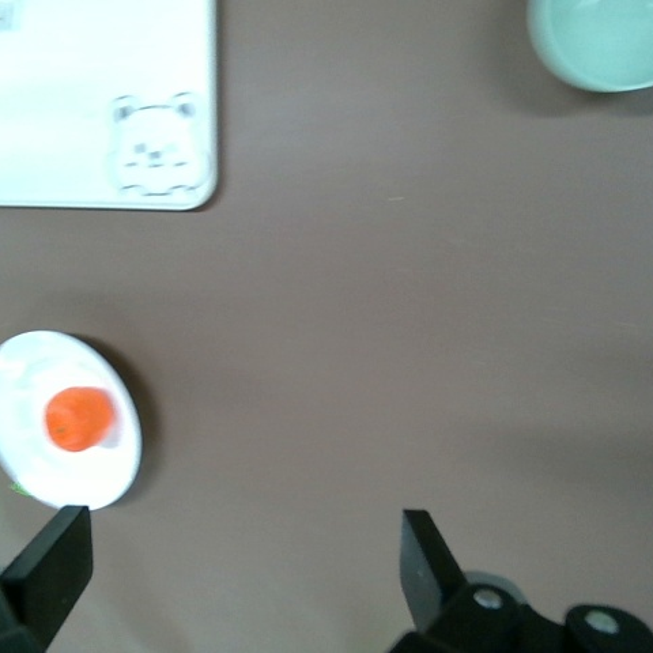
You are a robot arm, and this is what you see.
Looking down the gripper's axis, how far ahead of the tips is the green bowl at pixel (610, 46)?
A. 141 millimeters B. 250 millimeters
B
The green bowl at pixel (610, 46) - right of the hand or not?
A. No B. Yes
B
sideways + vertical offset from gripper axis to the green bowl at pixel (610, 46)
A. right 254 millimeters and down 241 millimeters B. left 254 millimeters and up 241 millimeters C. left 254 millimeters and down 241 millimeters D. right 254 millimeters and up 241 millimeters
D
